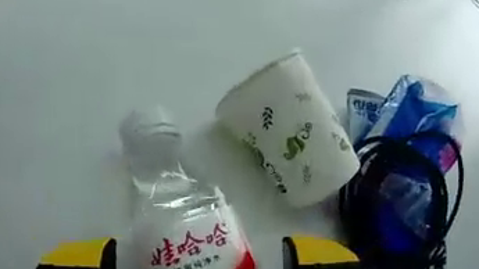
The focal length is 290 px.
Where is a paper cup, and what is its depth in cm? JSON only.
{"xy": [279, 114], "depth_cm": 15.4}
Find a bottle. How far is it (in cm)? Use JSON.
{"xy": [196, 257], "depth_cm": 10.9}
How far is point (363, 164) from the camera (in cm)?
17.9
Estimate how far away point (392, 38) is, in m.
0.347
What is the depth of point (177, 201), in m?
0.126
